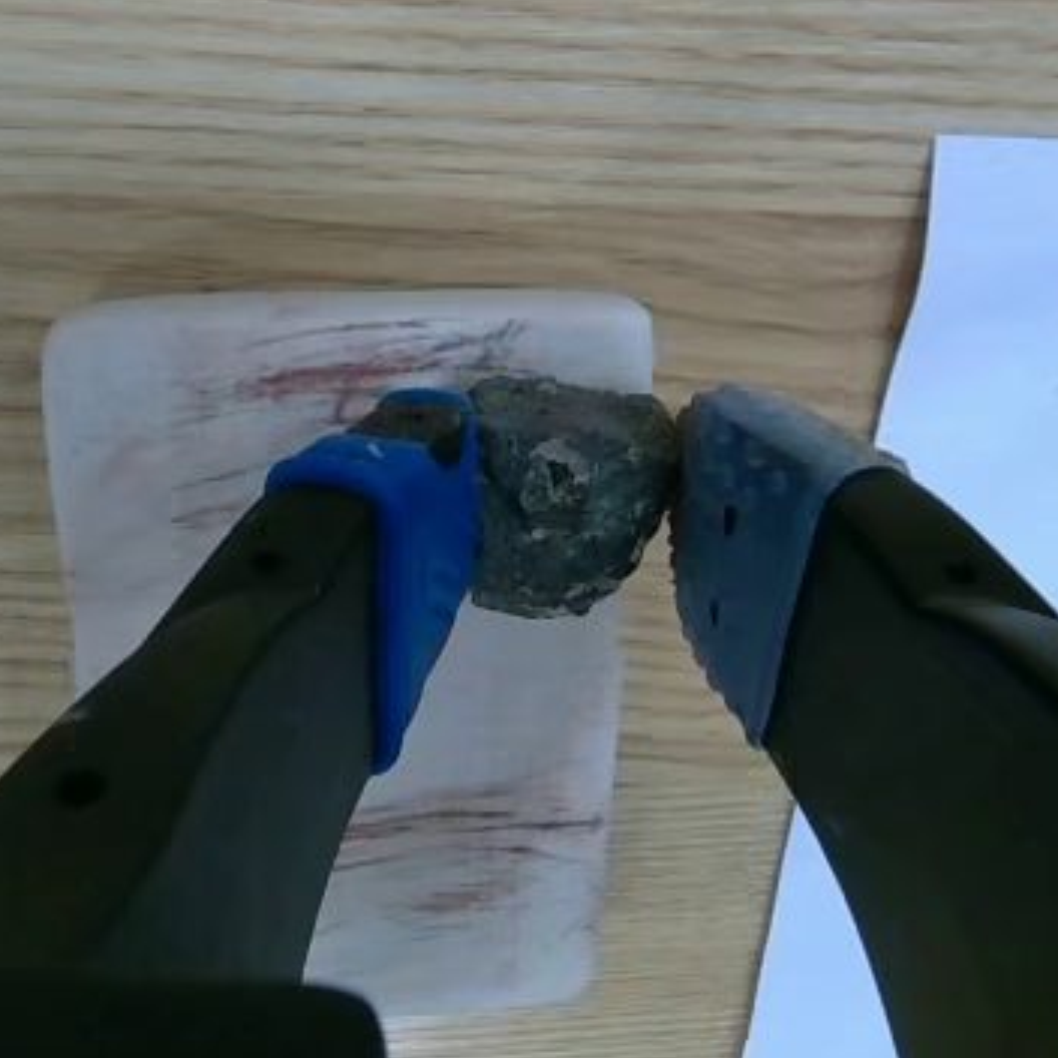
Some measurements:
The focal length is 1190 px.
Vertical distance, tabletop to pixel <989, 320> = 0.0 cm
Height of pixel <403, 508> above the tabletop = 2.5 cm
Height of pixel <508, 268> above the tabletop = 0.0 cm
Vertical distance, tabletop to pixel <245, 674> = 5.1 cm
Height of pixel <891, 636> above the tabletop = 4.5 cm
